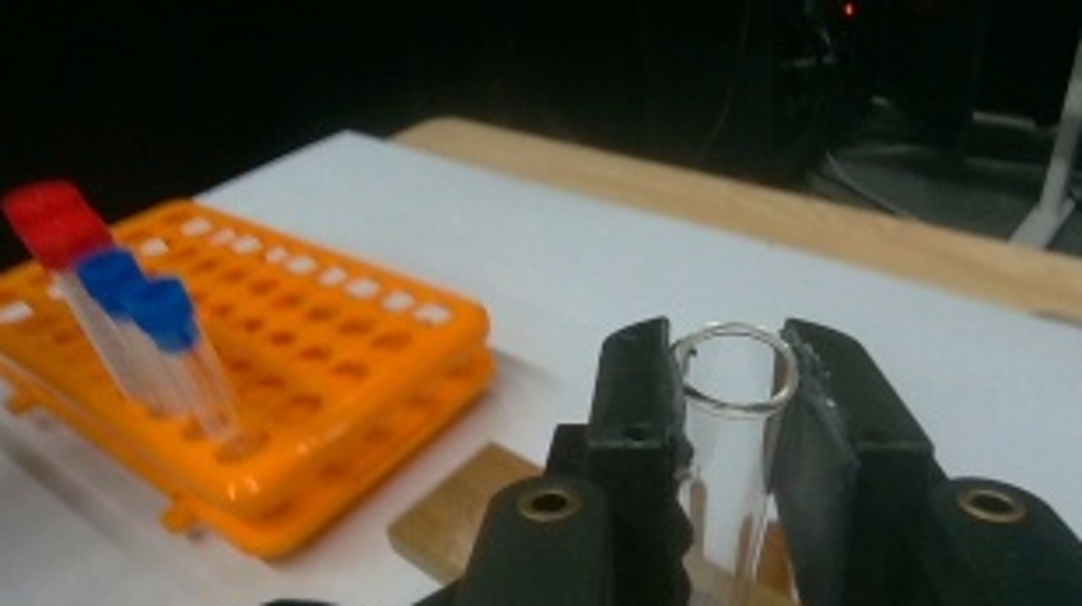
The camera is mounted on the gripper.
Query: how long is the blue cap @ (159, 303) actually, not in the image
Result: Approx. 2 cm.
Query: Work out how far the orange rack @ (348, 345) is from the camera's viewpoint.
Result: Approx. 30 cm.
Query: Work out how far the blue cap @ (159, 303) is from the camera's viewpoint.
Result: Approx. 21 cm.
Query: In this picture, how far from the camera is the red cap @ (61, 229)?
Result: Approx. 23 cm.
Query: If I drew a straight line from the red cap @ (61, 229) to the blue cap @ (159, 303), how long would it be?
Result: Approx. 5 cm.
